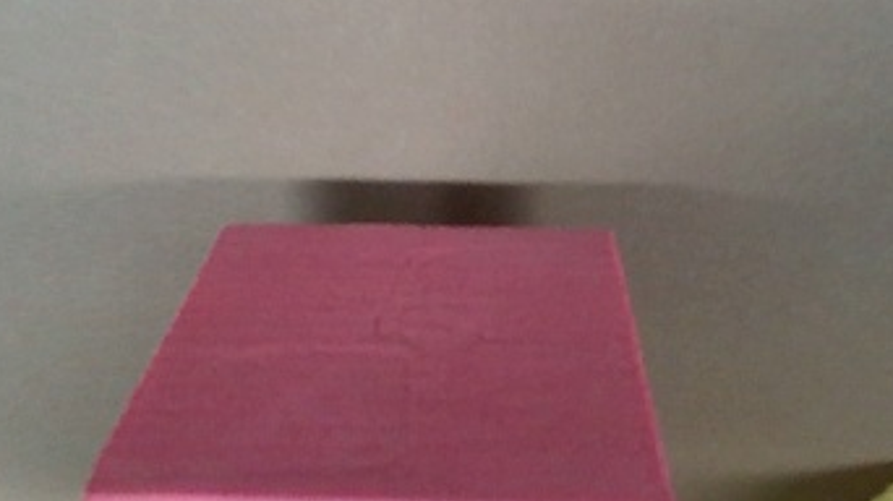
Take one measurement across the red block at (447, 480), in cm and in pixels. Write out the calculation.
True span ≈ 6.1 cm
Edges: (92, 480), (667, 480)
Span in pixels = 667 - 92 = 575 px
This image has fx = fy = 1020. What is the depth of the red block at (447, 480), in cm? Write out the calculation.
Distance from the camera = focal length × true span / span in pixels = 1020 × 6.1 / 575 = 10.8 cm
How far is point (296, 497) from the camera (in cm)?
10.3
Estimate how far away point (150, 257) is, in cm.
18.2
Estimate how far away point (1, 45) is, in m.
0.170
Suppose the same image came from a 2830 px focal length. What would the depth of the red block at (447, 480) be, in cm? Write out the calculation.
Distance from the camera = focal length × true span / span in pixels = 2830 × 6.1 / 575 = 30.0 cm
